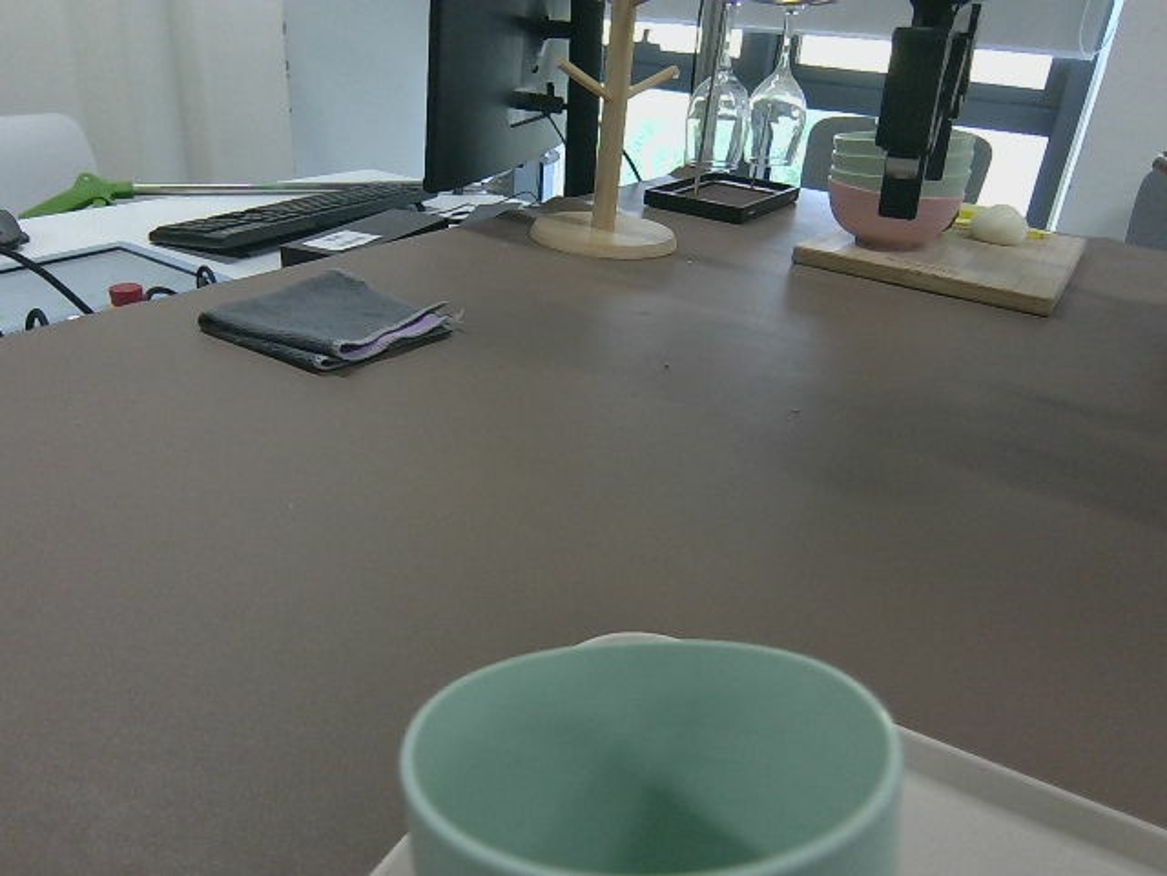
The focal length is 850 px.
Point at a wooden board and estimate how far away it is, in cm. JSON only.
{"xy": [1023, 278], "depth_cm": 78.5}
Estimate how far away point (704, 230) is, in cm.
93.9
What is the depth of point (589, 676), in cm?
17.4
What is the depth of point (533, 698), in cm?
17.0
